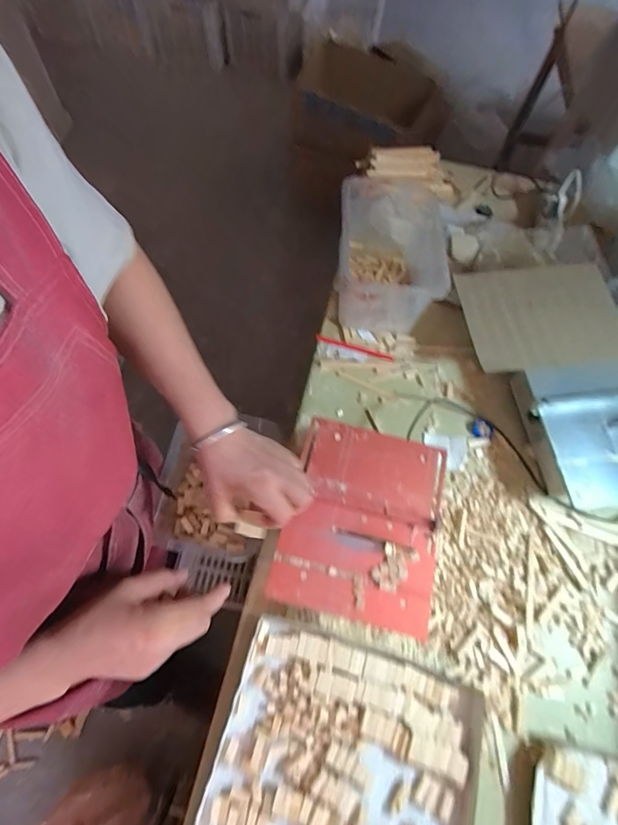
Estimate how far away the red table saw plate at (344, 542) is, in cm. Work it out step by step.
Edge pixels: (393, 436), (344, 619)
Physical size ≈ 24.6 cm
Size in pixels = √((393 − 344)² + (619 − 436)²) = 189 px
Focal length ≈ 400 px
Depth = focal length × physical size ÷ size in pixels = 400 × 24.6 ÷ 189 = 52.1 cm
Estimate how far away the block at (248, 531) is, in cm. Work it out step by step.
Edge pixels: (234, 527), (265, 535)
Physical size ≈ 3.9 cm
Size in pixels = √((265 − 234)² + (535 − 527)²) = 32 px
Depth = focal length × physical size ÷ size in pixels = 400 × 3.9 ÷ 32 = 48.8 cm
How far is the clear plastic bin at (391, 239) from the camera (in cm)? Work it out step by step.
Edge pixels: (392, 183), (392, 334)
Physical size ≈ 29.4 cm
Size in pixels = 334 − 183 = 151 px
Depth = focal length × physical size ÷ size in pixels = 400 × 29.4 ÷ 151 = 77.9 cm
